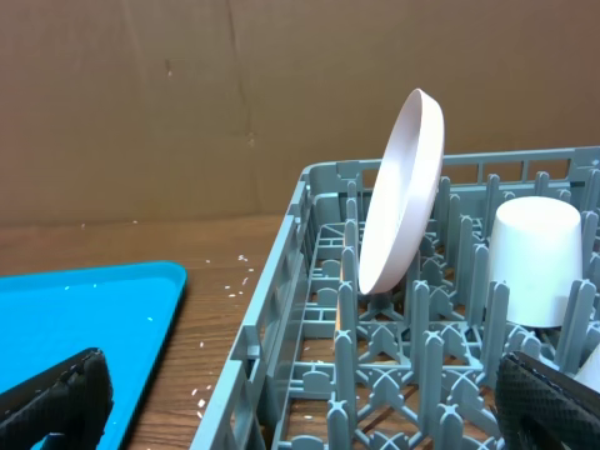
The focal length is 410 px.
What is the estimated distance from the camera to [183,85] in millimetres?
567

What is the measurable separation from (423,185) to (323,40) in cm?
33.6

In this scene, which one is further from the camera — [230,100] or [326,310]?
[230,100]

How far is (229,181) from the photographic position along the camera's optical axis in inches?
24.62

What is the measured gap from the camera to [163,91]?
0.573 metres

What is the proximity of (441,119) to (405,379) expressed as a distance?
0.193 metres

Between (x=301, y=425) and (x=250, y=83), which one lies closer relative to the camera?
(x=301, y=425)

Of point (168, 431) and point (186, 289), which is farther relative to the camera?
point (186, 289)

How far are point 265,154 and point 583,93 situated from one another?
435mm

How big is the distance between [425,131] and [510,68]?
33.7cm

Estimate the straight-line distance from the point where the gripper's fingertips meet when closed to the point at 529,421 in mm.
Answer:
49

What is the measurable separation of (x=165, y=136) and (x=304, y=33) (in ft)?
0.820

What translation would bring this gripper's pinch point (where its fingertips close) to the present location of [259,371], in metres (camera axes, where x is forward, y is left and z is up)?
(0.148, 0.025, -0.054)

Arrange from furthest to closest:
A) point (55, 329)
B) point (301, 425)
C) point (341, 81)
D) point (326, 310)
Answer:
point (341, 81)
point (55, 329)
point (326, 310)
point (301, 425)

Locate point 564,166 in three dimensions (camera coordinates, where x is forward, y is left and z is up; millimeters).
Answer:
(476, -314, 69)

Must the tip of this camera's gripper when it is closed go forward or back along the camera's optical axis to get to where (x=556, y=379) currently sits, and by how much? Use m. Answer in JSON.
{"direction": "back", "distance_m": 0.019}

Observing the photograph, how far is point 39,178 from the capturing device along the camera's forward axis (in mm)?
657

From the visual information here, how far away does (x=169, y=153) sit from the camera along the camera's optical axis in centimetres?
61.3

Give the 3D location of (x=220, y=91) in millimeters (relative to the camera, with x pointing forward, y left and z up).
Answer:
(567, 111, 187)

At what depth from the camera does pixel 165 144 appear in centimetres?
60.8

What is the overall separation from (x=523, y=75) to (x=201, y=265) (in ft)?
1.589

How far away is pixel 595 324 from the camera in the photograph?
30.3 centimetres

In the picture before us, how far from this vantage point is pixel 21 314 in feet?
1.492

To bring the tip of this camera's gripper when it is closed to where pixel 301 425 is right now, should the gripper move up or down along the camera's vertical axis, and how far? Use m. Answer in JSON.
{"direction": "down", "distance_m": 0.108}

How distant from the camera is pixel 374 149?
58.2 cm

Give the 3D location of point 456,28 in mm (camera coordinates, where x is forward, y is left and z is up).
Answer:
(508, -199, 249)

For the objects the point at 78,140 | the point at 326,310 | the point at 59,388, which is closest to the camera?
the point at 59,388
